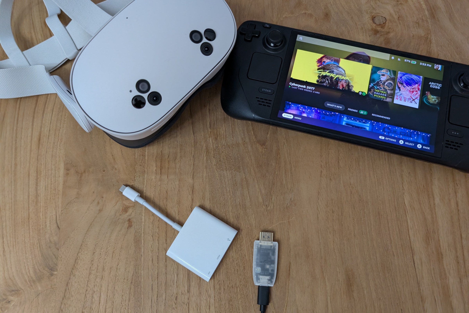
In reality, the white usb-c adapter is 2.2 inches wide.
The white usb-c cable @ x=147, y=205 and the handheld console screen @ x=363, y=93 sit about 9.7 inches from each other.
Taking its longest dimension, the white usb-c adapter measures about 4.8 inches.
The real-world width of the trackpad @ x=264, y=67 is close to 1.2 inches.
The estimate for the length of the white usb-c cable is 2.9 inches.
